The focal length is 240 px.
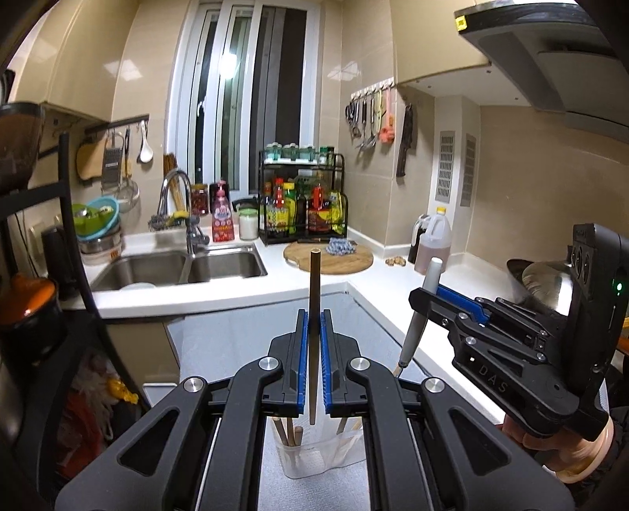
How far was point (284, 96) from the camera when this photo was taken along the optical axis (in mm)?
1077

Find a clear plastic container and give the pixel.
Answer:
(311,458)

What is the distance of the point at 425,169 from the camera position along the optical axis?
2.832ft

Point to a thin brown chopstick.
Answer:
(315,283)

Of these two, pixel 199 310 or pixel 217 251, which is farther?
pixel 217 251

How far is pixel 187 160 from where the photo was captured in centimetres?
105.1

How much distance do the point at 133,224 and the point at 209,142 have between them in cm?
56.1

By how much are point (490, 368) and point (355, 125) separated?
1114 mm

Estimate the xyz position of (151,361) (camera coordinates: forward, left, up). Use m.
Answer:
(0.613, 0.544, -0.351)

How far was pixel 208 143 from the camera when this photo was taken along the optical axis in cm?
105.2

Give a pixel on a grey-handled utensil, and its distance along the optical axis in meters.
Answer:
[414,337], 0.182 meters

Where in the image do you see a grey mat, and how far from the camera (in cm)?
(244, 334), 56.5 cm

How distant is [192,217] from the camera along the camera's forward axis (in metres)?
0.910

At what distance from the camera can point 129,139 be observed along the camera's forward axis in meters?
0.783

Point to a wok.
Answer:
(547, 279)

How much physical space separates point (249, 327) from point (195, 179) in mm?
896

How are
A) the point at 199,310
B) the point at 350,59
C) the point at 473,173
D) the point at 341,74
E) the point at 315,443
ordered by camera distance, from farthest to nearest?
1. the point at 341,74
2. the point at 350,59
3. the point at 473,173
4. the point at 199,310
5. the point at 315,443

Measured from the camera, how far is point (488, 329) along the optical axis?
113 millimetres

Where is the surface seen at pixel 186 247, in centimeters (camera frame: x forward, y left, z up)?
(101.0, 59.7, 3.7)

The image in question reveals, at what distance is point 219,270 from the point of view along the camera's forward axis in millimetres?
966

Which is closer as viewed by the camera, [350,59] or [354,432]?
[354,432]

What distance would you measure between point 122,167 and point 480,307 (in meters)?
1.311
